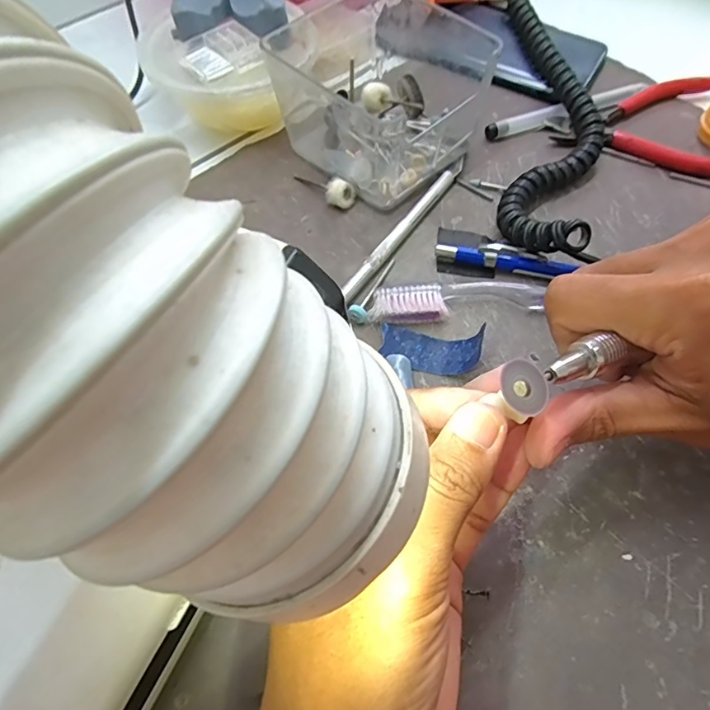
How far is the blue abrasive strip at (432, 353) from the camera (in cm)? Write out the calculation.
Edges: (379, 351), (482, 349)
Actual size: about 5.1 cm
Size in pixels = sqrt((482 - 379)^2 + (351 - 349)^2) = 103 px
Focal length: about 490 px
Distance from the camera = focal length * actual size / size in pixels = 490 * 5.1 / 103 = 24.3 cm
